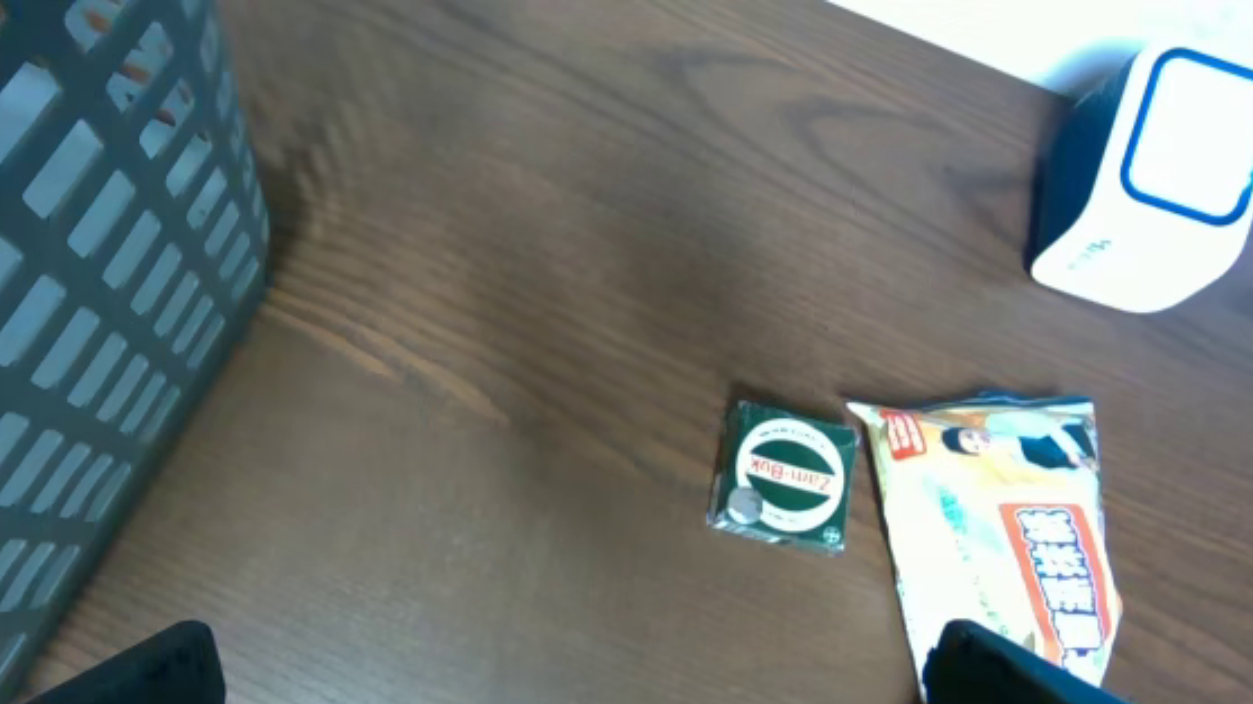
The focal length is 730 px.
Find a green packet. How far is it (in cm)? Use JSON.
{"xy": [783, 459], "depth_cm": 35.8}
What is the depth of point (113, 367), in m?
0.250
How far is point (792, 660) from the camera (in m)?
0.358
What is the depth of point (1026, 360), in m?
0.422
